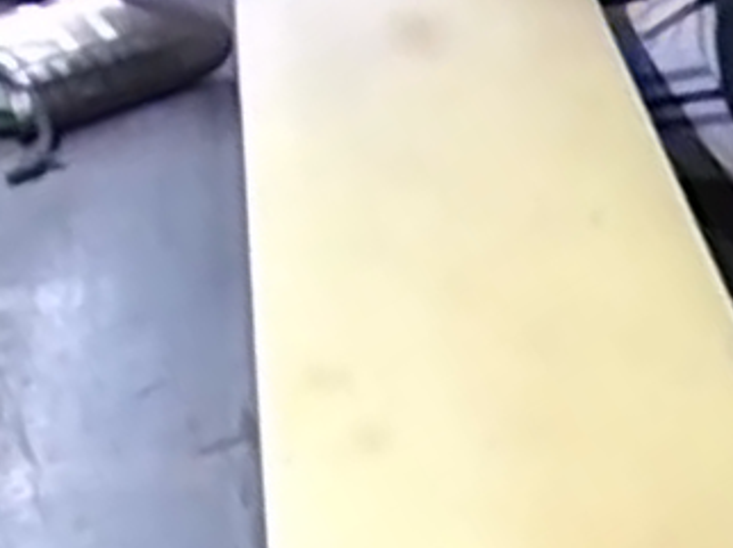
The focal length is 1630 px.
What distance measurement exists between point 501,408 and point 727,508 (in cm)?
13.0

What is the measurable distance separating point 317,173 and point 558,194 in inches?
5.91

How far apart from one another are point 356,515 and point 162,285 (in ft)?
0.88

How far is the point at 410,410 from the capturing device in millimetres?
877

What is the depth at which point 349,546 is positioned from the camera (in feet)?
2.61

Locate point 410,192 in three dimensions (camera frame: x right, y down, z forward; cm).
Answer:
(2.7, -5.1, 102.4)

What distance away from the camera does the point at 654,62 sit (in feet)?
4.33

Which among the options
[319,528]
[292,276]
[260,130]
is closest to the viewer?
[319,528]

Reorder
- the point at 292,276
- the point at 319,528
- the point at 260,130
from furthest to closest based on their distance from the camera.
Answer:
the point at 260,130 → the point at 292,276 → the point at 319,528

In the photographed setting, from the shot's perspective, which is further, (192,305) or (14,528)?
(192,305)

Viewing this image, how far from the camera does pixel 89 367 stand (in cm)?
96.1

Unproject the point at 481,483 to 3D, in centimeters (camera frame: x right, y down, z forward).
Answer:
(5.8, 10.6, 84.1)

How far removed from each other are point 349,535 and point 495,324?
0.18m

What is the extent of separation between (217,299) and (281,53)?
22.6 centimetres

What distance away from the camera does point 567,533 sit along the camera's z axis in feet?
2.67

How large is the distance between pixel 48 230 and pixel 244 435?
243 mm

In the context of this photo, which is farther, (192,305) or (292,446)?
(192,305)

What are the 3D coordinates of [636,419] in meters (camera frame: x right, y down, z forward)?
(0.139, 0.076, 0.868)

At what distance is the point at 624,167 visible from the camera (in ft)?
3.40

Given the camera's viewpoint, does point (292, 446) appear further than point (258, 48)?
No

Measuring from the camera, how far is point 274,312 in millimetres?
913

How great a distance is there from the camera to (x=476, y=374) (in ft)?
2.96

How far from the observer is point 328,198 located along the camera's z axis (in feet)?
3.31
